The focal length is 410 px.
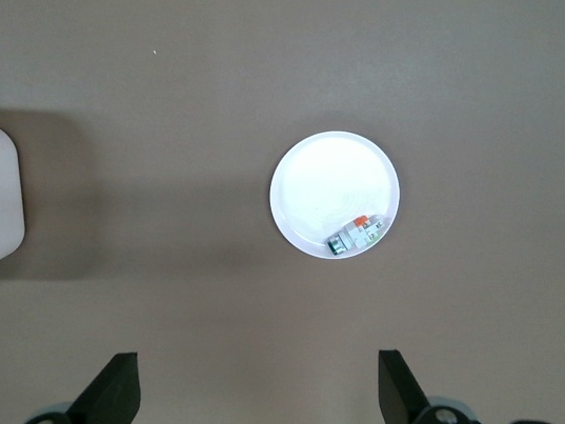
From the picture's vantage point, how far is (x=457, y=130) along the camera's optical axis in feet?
1.89

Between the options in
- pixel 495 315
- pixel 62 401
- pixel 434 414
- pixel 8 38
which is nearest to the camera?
pixel 434 414

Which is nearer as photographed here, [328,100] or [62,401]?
[328,100]

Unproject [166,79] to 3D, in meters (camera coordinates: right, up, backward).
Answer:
(-0.163, 0.187, -0.572)

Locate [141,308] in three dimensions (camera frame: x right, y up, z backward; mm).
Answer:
(-223, -153, -643)

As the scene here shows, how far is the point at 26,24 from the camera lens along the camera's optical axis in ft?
1.84

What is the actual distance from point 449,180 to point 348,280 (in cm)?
21.0

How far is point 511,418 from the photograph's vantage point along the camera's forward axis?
665 millimetres

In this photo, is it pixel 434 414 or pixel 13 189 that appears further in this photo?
pixel 13 189

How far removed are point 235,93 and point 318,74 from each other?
0.12m

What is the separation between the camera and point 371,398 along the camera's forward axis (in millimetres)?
665

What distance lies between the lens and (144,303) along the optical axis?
2.103 ft

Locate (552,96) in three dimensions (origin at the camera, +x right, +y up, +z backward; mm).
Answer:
(379, 162, -562)

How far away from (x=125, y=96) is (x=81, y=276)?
28.6 centimetres

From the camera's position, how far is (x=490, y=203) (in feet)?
1.95

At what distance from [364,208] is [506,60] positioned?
0.925 ft

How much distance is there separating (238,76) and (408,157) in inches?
10.57

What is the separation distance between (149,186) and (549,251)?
608 mm

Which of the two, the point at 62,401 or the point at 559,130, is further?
the point at 62,401

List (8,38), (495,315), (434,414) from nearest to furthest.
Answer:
1. (434,414)
2. (8,38)
3. (495,315)

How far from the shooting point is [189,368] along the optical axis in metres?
0.66

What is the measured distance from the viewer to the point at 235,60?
56.5 cm

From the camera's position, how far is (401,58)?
0.56 meters
